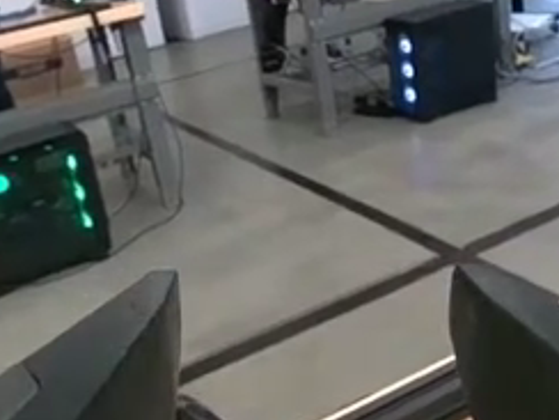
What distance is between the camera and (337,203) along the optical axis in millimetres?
2818

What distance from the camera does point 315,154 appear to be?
3.354m

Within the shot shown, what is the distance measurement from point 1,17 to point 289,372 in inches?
75.70

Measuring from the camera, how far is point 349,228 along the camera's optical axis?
8.551 ft

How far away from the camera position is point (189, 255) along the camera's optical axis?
2598 mm

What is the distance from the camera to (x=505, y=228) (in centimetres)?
242.7

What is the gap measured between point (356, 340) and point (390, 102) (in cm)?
189.1

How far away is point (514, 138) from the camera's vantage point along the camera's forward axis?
10.300ft

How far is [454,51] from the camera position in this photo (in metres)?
3.414

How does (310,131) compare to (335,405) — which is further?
(310,131)

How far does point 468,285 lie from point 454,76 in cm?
350.7

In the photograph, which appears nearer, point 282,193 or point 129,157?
point 282,193

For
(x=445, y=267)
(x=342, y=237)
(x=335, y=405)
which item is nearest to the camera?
(x=335, y=405)

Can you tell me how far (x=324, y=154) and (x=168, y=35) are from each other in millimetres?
2863

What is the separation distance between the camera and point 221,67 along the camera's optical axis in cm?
516.9

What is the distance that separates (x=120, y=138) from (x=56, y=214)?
0.733 metres

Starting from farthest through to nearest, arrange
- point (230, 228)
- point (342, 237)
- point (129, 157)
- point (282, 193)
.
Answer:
point (129, 157), point (282, 193), point (230, 228), point (342, 237)

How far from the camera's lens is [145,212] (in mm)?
3063

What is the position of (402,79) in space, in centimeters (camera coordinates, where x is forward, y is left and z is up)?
(349.3, -57.1, 61.6)

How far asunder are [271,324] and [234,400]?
1.107 ft

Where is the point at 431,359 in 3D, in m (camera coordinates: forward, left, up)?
(1.848, -0.368, -0.360)

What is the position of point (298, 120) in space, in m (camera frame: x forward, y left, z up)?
(3.883, -0.096, 0.470)

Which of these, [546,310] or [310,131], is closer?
[546,310]
